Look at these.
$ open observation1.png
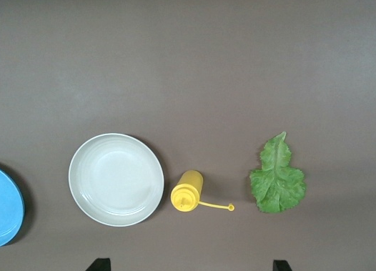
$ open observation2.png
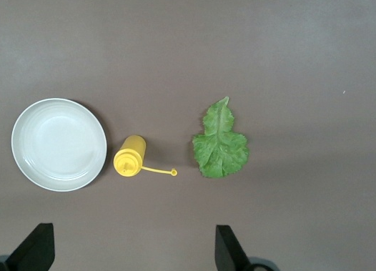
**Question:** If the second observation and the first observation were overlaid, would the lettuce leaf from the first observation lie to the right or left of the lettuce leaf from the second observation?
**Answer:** Right.

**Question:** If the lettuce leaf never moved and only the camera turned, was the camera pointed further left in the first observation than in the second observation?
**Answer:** Yes.

